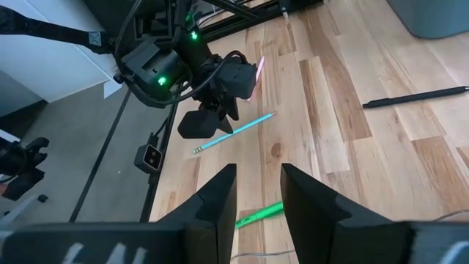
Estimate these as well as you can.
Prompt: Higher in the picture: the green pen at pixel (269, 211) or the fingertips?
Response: the fingertips

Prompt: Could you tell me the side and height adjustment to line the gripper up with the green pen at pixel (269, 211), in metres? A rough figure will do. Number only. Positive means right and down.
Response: (0.03, 0.18)

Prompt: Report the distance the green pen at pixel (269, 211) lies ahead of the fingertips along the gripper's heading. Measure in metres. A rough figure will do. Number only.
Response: 0.19

